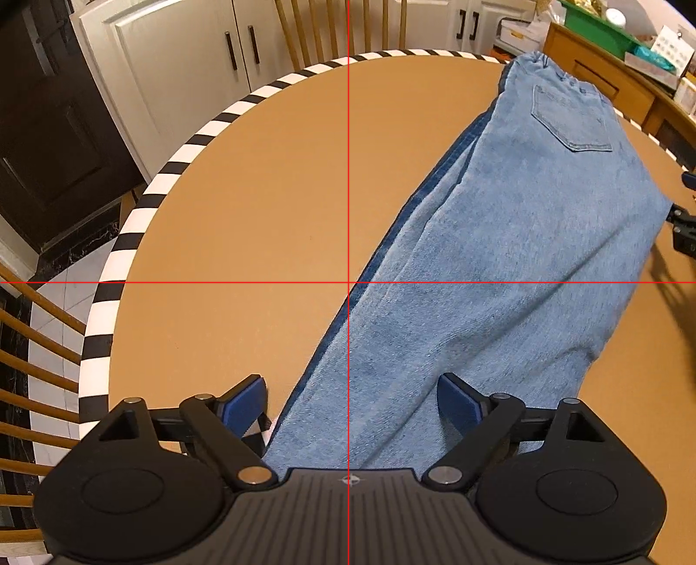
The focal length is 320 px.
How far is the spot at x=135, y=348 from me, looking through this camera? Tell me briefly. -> Close to 173mm.
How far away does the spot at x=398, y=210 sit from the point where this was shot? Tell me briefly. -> I'd estimate 229mm.
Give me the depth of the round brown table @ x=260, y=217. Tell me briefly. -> Approximately 223mm.
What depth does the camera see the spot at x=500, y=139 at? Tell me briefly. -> That's 229mm.
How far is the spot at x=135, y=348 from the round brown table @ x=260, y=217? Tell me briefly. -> 127mm
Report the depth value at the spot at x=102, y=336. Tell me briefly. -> About 175mm from the camera.
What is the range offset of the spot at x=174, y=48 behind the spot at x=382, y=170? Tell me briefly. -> It's 368mm farther away.
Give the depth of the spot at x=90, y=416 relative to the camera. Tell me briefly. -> 148mm or so.
